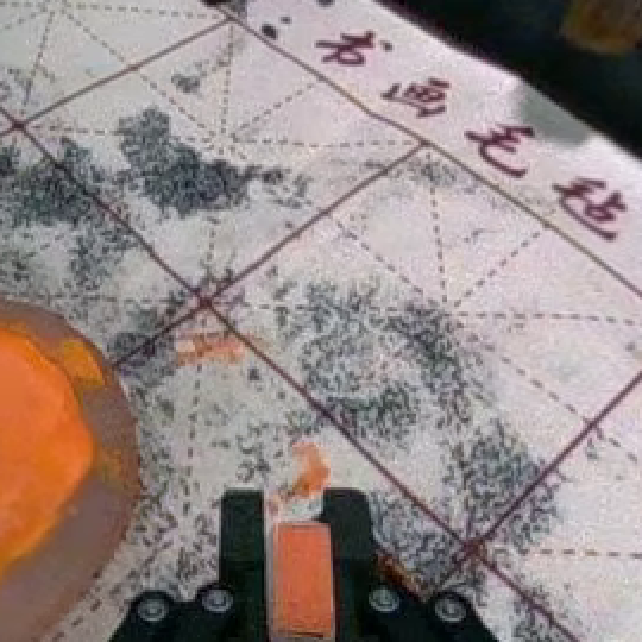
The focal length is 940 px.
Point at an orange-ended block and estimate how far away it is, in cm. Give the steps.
Location: (305, 552)
Endpoints: (303, 524), (303, 636)
Size in pixels = 636 - 524 = 112 px
Real size ≈ 1.6 cm
Distance = focal length * real size / size in pixels = 940 * 1.6 / 112 = 13.4 cm
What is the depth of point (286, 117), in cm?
33.0
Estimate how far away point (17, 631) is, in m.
0.203
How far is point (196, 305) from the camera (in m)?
0.275
